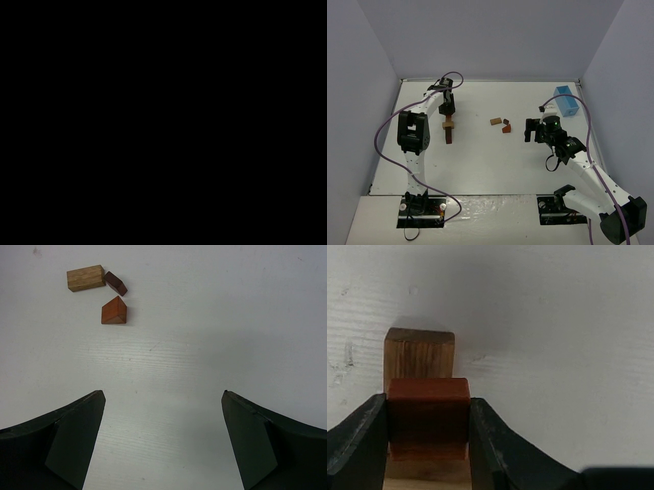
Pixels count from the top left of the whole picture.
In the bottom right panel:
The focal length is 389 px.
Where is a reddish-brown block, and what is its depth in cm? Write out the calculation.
Pixel: (429, 402)
Edges: (428, 379), (428, 459)
Span in pixels = 459 - 379 = 80 px
Actual span ≈ 3.0 cm
Depth = focal length × actual span / span in pixels = 389 × 3.0 / 80 = 14.6 cm
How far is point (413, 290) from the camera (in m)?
0.17
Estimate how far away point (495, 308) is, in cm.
16.9
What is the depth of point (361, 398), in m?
0.19
